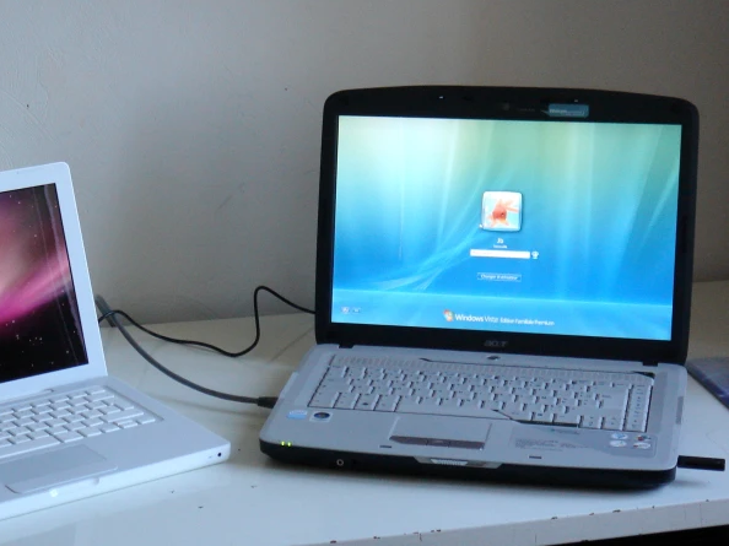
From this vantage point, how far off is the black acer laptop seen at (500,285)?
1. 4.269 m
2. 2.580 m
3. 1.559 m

3.

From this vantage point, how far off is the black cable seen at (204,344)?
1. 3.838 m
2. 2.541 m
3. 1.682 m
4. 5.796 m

3.

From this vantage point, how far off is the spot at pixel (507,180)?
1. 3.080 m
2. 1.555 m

2.

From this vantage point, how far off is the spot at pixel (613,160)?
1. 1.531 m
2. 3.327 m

1.

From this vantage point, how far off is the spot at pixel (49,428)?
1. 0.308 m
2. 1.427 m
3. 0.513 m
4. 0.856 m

2.

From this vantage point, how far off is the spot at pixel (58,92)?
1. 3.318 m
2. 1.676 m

2.

